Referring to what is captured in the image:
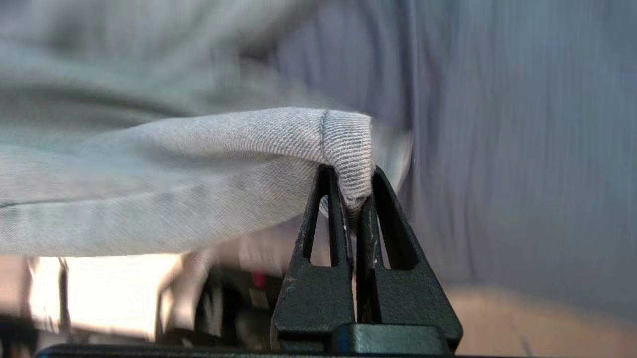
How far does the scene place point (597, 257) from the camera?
8.57 inches

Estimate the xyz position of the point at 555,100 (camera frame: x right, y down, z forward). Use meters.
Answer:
(0.169, -0.057, 0.228)

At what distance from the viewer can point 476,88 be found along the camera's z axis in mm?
244

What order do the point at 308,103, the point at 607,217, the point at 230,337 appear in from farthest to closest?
the point at 230,337 > the point at 308,103 > the point at 607,217

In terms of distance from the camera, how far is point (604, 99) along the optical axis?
0.218m

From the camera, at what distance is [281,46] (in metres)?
0.306

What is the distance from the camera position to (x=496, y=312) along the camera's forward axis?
24.9 cm

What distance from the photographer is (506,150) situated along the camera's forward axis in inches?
9.30

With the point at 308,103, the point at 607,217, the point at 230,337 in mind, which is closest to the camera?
the point at 607,217

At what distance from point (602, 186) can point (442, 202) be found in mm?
104

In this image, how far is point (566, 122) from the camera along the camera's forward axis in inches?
8.86

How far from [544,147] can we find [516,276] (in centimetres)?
9.7

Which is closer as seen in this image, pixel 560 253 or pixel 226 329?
pixel 560 253

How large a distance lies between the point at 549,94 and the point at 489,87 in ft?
0.131

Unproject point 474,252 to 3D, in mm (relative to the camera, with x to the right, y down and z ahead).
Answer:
(118, 56, 245)

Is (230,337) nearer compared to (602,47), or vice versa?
(602,47)

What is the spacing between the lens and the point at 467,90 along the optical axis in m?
0.246

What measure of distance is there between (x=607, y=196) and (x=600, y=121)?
52mm

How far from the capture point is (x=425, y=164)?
253mm

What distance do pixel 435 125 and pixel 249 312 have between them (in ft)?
2.117

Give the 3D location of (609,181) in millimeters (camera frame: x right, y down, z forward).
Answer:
(197, 1, 215)

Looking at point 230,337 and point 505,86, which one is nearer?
point 505,86
